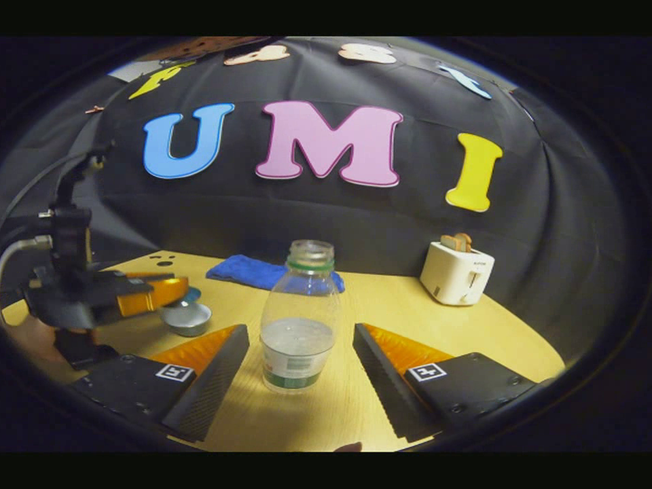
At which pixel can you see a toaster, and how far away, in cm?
(454, 272), 47.2 centimeters
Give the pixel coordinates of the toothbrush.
There isn't a toothbrush in this view.
